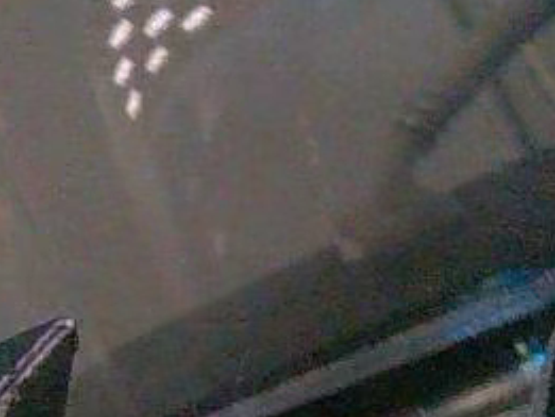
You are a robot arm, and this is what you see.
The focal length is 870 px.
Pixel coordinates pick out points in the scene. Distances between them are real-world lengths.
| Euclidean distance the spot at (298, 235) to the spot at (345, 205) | 1.7 cm |
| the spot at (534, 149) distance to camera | 25.7 cm |
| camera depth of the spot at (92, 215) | 25.3 cm |
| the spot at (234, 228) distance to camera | 25.9 cm |
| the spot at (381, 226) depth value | 26.3 cm |
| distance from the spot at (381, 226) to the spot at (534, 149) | 5.0 cm |
